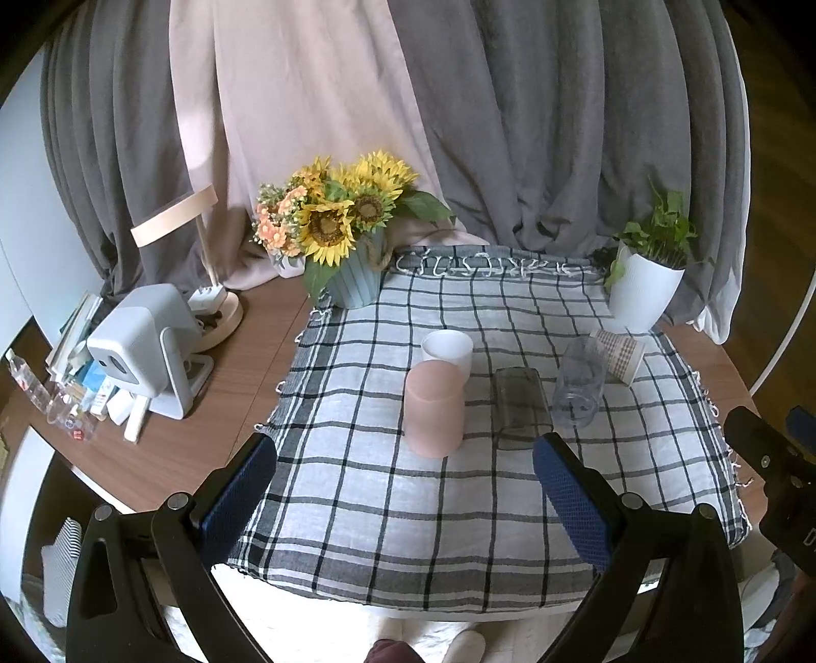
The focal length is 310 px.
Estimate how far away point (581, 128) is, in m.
0.37
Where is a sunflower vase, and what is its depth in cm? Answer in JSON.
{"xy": [352, 244], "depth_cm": 39.4}
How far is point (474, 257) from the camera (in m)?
0.62
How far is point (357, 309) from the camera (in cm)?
57.6
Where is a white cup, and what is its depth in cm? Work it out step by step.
Pixel: (448, 349)
Edge pixels: (425, 336), (472, 360)
Span in pixels = sqrt((472 - 425)^2 + (360 - 336)^2) = 53 px
True span ≈ 7.1 cm
Distance = focal length * true span / span in pixels = 310 * 7.1 / 53 = 41.5 cm
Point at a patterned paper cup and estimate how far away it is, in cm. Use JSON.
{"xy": [618, 354], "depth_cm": 38.0}
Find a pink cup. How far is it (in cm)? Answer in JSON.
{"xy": [434, 408], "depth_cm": 29.7}
